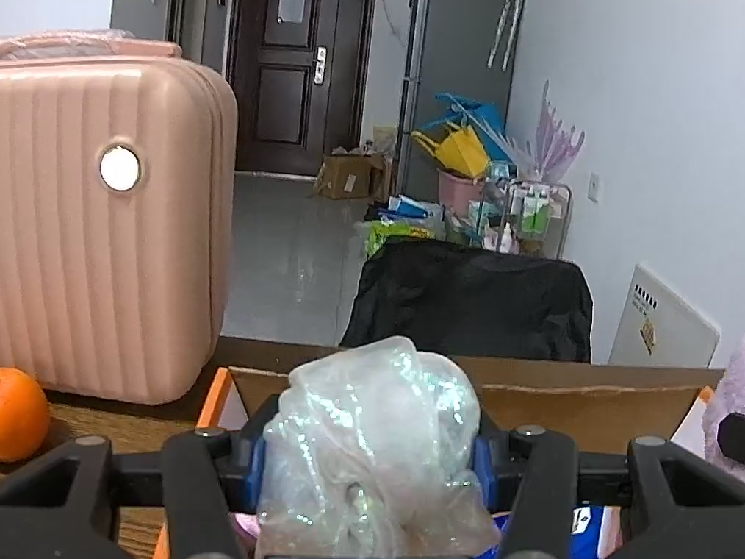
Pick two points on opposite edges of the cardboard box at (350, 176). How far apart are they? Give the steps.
Physical size ≈ 40.8 cm
Opposite edges: (317, 176), (371, 176)
Apparent size = 371 − 317 = 54 px
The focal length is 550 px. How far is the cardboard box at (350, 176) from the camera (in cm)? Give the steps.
Depth = focal length × physical size / apparent size = 550 × 40.8 / 54 = 415.6 cm
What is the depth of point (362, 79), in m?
4.34
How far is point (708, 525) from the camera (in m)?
0.06
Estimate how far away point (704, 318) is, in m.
1.04
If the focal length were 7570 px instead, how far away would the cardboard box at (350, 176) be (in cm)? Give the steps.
Depth = focal length × physical size / apparent size = 7570 × 40.8 / 54 = 5719.6 cm
